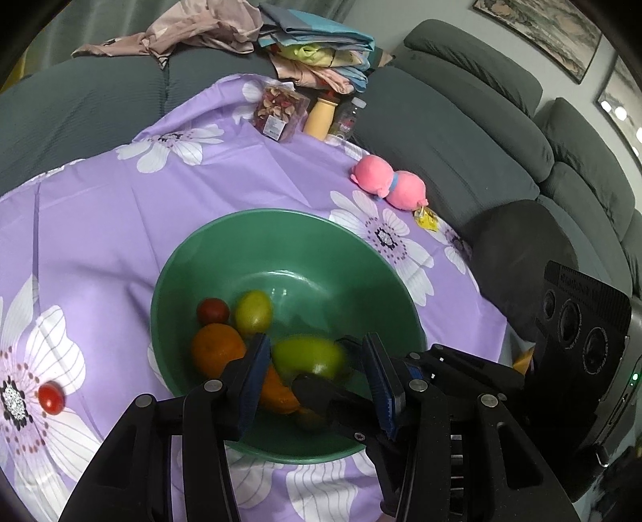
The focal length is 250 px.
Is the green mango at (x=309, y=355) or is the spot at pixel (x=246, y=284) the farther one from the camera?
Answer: Seen from the camera, of the green mango at (x=309, y=355) and the spot at pixel (x=246, y=284) the further one is the spot at pixel (x=246, y=284).
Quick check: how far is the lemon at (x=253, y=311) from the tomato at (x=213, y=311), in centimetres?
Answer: Measured in 3D, the distance from the lemon at (x=253, y=311) to the tomato at (x=213, y=311) is 3.6 cm.
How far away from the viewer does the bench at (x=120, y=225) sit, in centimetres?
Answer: The estimated depth of the bench at (x=120, y=225) from the camera is 22.3 cm.
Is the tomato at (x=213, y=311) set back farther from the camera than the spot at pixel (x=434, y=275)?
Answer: no
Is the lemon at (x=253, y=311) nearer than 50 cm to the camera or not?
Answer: yes
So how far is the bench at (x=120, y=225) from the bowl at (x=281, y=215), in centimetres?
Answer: The distance from the bench at (x=120, y=225) to the bowl at (x=281, y=215) is 20.5 cm.
